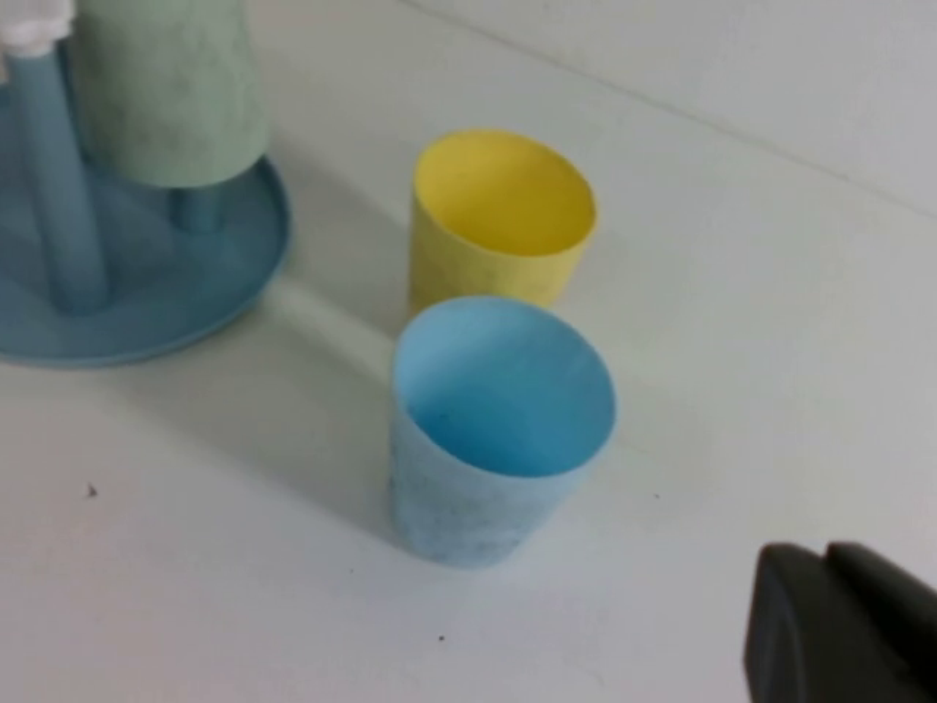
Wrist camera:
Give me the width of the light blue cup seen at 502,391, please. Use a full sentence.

In reality, the light blue cup seen at 502,391 is 3 inches wide.

